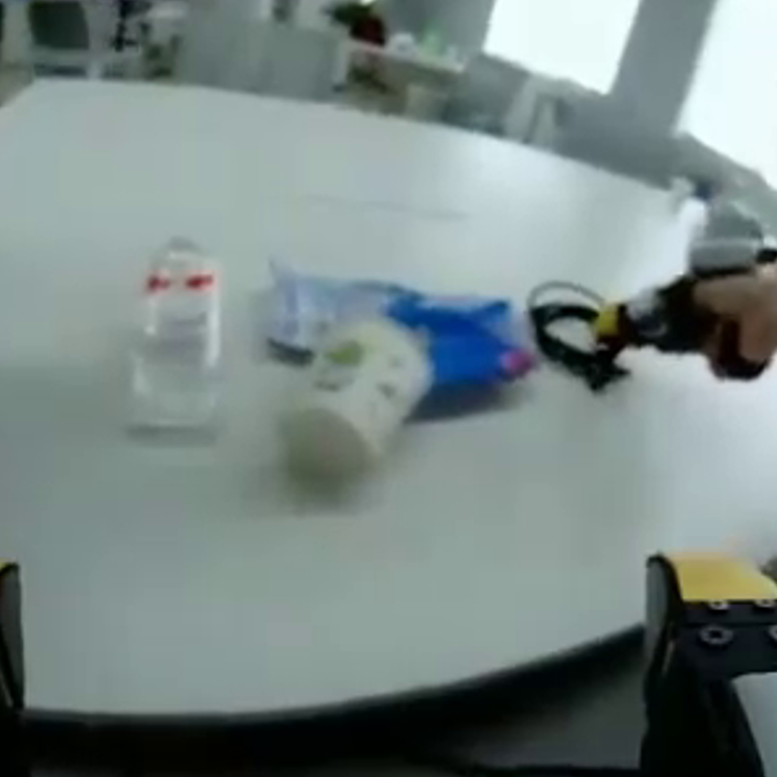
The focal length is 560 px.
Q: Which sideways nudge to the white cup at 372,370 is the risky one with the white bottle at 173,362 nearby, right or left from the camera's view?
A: left
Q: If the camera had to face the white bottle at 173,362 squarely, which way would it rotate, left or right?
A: left
